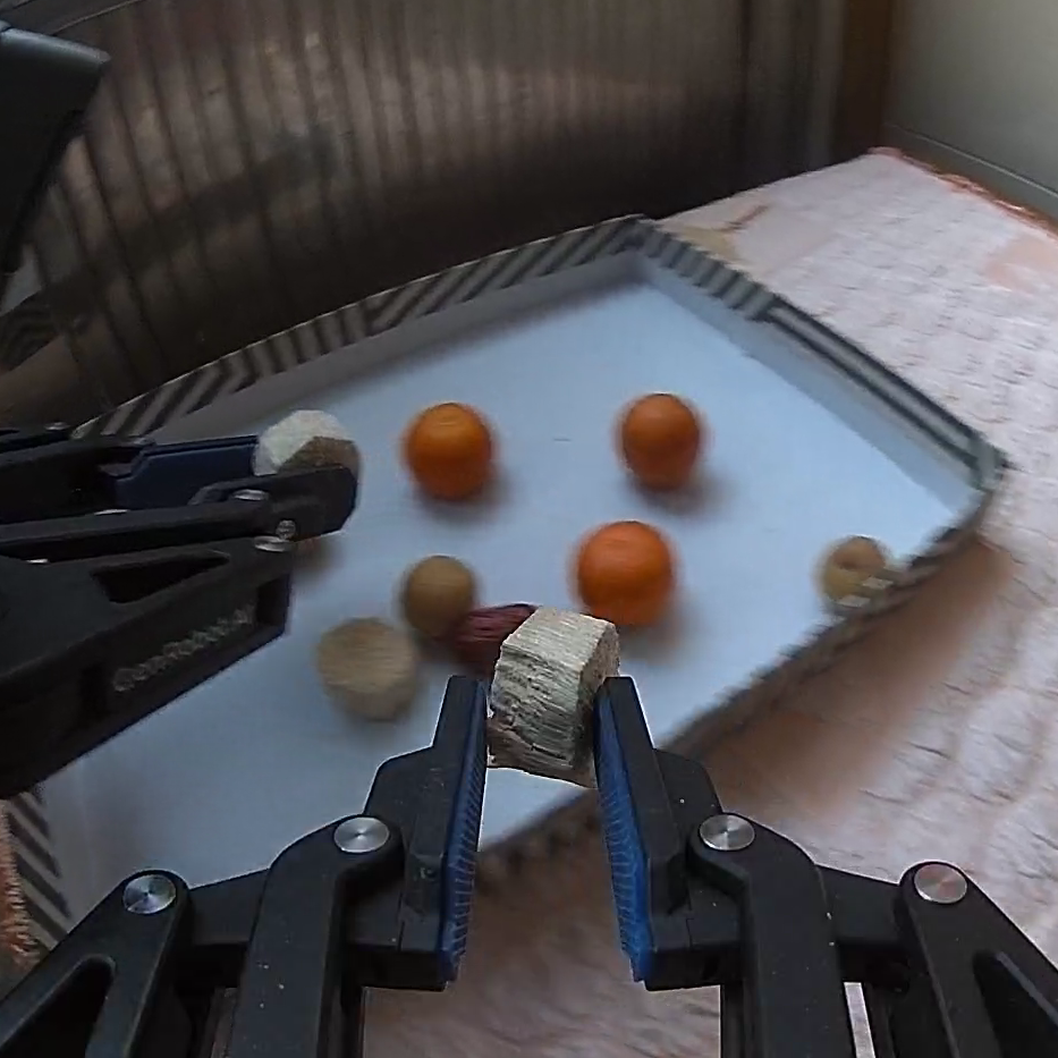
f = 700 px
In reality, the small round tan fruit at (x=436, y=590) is 0.9 in wide.
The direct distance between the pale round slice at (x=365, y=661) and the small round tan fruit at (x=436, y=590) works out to 1.1 in.
